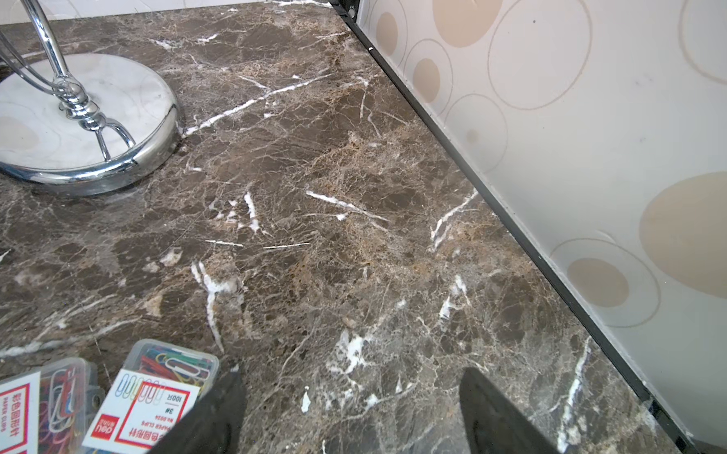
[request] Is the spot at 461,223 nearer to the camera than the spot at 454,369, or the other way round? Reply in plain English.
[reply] Checking the spot at 454,369 against the spot at 461,223, the one with less depth is the spot at 454,369.
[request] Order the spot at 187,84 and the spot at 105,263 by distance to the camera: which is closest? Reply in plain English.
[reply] Comparing the spot at 187,84 and the spot at 105,263, the smaller distance from the camera belongs to the spot at 105,263.
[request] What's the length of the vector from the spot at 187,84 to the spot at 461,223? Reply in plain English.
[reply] The 3D distance between the spot at 187,84 and the spot at 461,223 comes to 13.0 inches.
